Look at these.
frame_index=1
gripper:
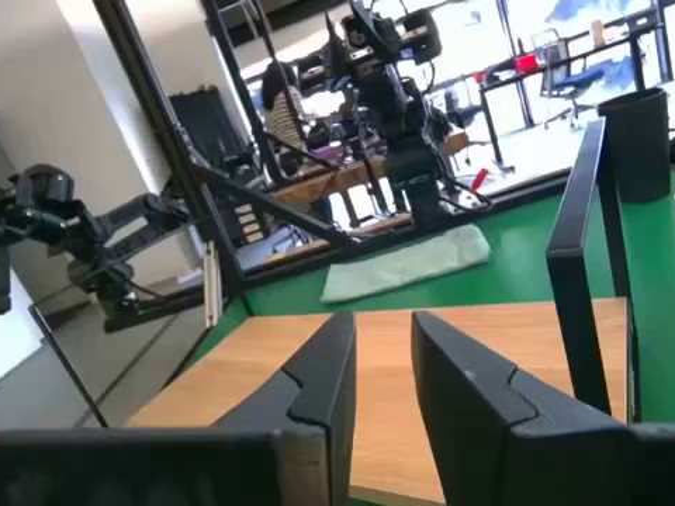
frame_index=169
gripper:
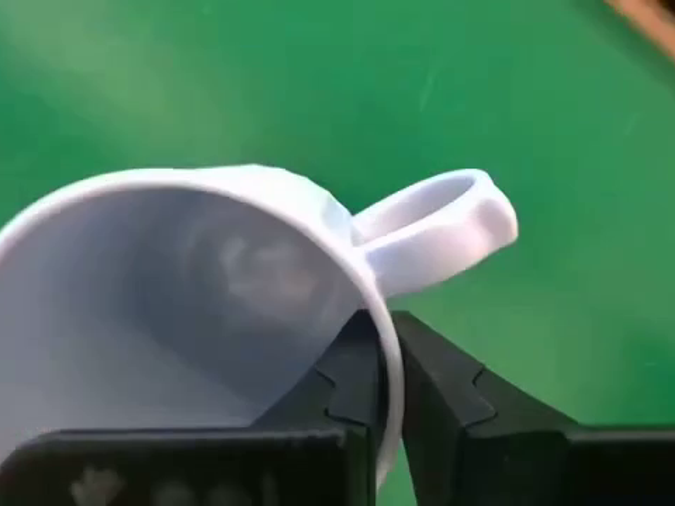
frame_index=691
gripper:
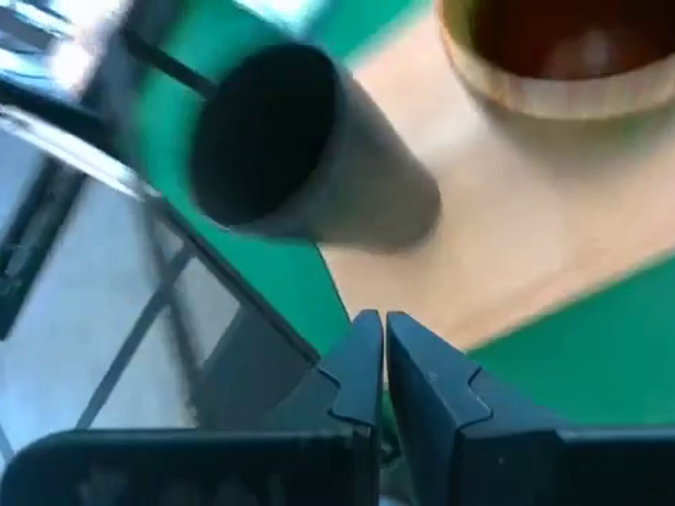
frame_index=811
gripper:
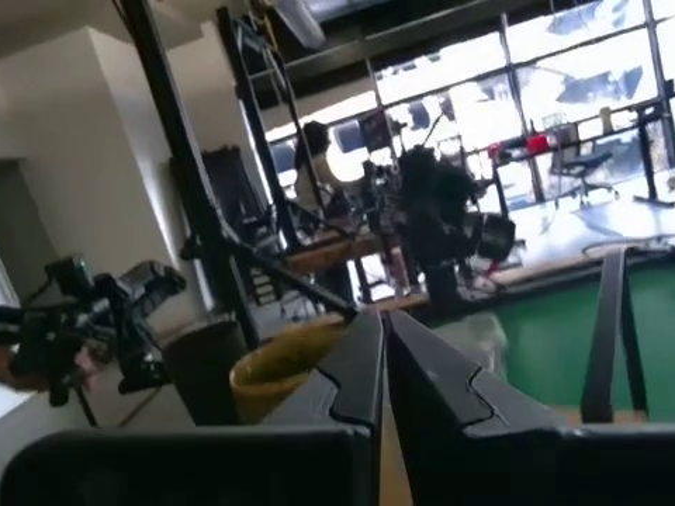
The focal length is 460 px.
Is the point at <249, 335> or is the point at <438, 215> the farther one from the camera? the point at <249, 335>
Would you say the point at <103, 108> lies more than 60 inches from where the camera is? yes
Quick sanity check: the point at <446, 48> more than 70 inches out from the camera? yes
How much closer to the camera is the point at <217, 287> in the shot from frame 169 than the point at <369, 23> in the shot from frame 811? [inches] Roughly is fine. 143 inches
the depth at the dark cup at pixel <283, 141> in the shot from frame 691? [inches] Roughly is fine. ~9 inches
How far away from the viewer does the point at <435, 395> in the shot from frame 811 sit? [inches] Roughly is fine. ~3 inches
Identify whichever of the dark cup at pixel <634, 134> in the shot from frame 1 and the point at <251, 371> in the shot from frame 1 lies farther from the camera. the dark cup at pixel <634, 134> in the shot from frame 1
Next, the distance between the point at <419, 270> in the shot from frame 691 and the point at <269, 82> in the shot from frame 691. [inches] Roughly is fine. ~5 inches
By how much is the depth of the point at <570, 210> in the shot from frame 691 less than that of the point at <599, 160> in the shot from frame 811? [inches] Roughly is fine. 139 inches
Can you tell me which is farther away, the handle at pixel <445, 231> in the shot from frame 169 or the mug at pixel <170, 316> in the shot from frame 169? the mug
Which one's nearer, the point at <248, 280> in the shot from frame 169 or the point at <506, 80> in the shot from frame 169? the point at <248, 280> in the shot from frame 169
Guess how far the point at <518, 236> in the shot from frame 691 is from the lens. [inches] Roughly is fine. ~10 inches
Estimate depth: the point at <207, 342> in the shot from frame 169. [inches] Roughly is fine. ~6 inches
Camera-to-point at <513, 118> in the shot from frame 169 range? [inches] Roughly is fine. ~7 inches
